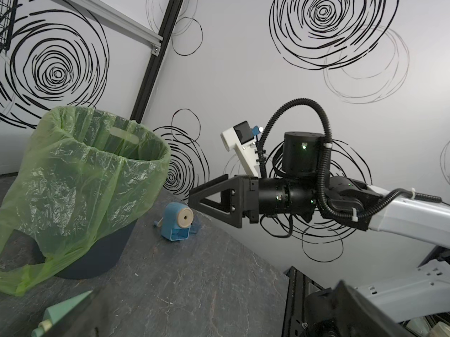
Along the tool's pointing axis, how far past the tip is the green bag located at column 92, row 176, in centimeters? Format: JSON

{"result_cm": 22}

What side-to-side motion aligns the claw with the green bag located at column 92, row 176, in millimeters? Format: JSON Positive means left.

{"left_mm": 178}

